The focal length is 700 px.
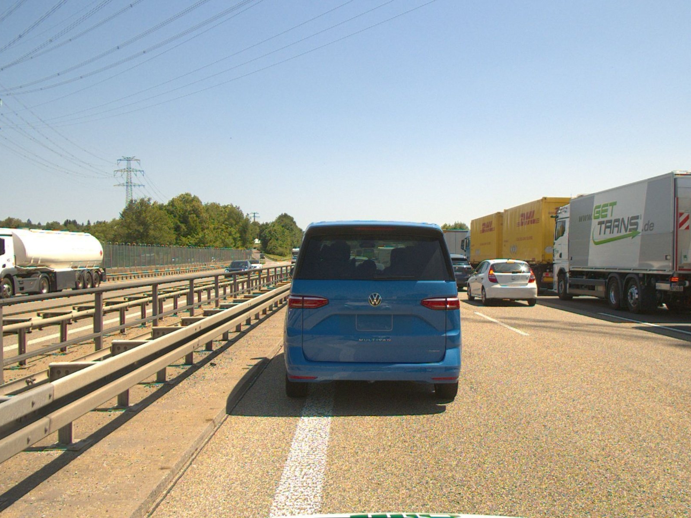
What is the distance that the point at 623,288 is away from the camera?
20.8 m

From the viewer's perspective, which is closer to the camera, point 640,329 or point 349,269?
point 349,269

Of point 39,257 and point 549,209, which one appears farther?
point 39,257

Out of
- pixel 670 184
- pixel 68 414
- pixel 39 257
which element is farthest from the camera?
pixel 39 257

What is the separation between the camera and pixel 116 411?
6521 millimetres

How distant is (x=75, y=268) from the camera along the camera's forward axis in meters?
39.4

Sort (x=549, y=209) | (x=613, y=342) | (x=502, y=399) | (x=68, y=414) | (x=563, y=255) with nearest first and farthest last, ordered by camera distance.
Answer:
(x=68, y=414) → (x=502, y=399) → (x=613, y=342) → (x=563, y=255) → (x=549, y=209)

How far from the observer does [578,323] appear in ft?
54.0

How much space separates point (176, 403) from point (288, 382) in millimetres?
1895

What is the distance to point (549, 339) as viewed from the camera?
515 inches

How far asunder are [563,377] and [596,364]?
4.64 ft

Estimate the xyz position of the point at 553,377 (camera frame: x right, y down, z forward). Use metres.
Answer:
(2.71, 1.47, 8.99)

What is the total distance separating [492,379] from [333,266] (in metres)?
2.96

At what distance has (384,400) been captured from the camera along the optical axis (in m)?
7.35

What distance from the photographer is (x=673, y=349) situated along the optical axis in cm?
1186

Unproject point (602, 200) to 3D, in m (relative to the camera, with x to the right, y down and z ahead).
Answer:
(8.35, -1.80, 22.37)

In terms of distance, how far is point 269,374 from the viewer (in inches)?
360

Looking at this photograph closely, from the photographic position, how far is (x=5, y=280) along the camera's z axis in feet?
103

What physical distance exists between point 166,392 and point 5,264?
1068 inches

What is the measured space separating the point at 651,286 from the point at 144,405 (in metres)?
16.6

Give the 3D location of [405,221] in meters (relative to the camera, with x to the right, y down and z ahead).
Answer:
(0.64, -0.38, 7.46)

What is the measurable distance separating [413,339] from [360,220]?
1.46 meters

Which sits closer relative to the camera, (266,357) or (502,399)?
(502,399)
